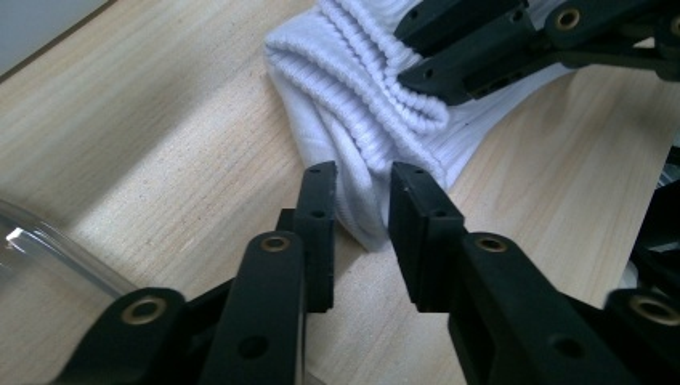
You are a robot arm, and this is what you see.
(1) Tell me if the spot at column 395, row 323 is nearer to the camera than 2 in.
Options: Yes | No
Solution: No
(2) The spot at column 332, row 105 or the spot at column 457, row 108: which one is farther away from the camera?
Options: the spot at column 457, row 108 | the spot at column 332, row 105
Solution: the spot at column 457, row 108
(3) Quick check: how far is the desk seen at column 159, row 145 from the spot at column 584, row 145?
Options: 7.1 in | 11.4 in
Solution: 7.1 in
